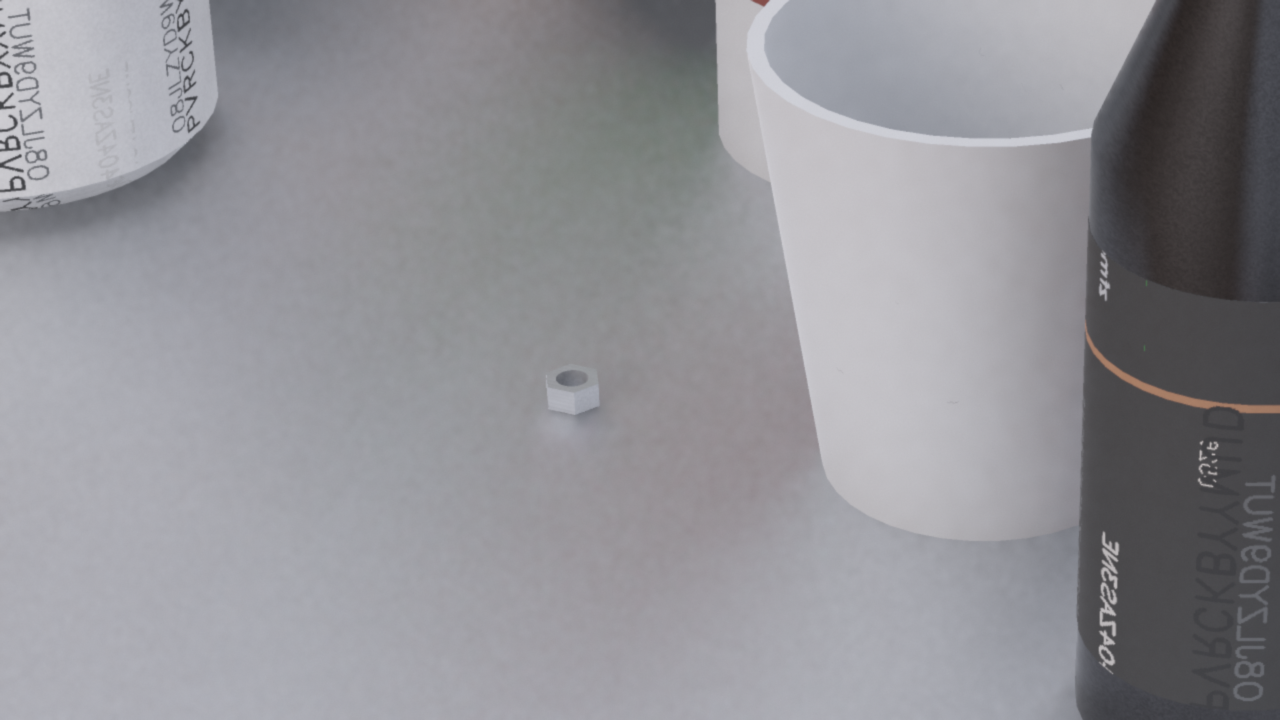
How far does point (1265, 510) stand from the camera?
1.899 feet

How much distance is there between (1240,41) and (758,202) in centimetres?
24.4

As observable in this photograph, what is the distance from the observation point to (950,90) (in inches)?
27.43

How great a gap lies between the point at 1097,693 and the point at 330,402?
17.7cm

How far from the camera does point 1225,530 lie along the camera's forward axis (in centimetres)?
58.2

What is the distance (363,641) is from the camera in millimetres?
649

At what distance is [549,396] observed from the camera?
714 millimetres

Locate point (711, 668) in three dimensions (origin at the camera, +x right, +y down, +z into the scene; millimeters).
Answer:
(12, 52, 639)

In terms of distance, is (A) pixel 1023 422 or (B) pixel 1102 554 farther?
(A) pixel 1023 422

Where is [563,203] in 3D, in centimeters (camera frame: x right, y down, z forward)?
(-1.6, -3.3, 79.0)

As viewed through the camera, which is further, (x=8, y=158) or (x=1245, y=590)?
(x=8, y=158)

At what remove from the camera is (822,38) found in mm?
681

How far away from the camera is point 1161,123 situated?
1.837ft

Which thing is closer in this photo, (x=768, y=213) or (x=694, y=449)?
(x=694, y=449)

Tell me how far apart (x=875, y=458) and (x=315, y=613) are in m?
0.10

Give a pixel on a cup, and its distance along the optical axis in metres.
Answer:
[941, 244], 0.632 metres

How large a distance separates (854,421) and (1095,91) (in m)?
0.08

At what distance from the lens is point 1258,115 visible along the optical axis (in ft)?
1.81
